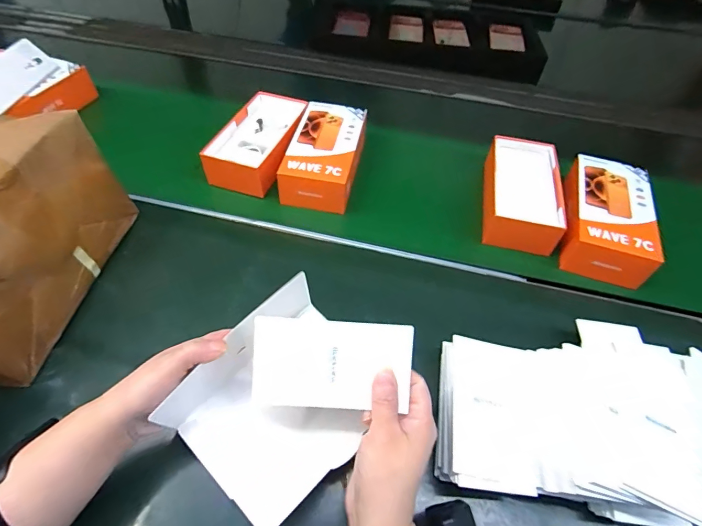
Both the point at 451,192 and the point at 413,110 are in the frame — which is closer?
the point at 451,192

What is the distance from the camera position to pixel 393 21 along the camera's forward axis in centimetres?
90.7

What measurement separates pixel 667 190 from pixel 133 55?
1207 millimetres

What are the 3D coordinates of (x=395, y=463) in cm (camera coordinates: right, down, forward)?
(3.0, 13.5, 27.1)

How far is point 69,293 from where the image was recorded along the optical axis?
43.5cm

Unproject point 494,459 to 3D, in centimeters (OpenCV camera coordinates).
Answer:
(11.7, 16.0, 32.8)

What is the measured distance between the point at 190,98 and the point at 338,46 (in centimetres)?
33.0

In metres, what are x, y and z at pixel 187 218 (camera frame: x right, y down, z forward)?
(-0.218, -0.059, 0.538)

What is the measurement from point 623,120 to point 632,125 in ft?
0.06

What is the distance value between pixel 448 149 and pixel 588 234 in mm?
273

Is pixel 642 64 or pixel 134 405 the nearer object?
pixel 134 405

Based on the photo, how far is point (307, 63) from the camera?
82.8 cm

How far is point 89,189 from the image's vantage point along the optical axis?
0.45 m

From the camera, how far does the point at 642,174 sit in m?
0.55

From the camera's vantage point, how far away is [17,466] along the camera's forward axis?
29.1 centimetres

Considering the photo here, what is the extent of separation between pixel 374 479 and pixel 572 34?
1219 mm

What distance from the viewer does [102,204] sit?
0.47m

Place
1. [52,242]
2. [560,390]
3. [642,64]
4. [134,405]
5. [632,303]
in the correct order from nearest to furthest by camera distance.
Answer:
[134,405] < [560,390] < [52,242] < [632,303] < [642,64]

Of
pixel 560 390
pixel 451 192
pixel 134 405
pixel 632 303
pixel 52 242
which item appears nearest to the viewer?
pixel 134 405

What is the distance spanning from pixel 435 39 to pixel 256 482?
0.90m

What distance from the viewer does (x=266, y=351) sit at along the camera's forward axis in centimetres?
31.1

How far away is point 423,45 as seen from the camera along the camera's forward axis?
0.85 metres

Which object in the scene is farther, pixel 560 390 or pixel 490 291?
pixel 490 291
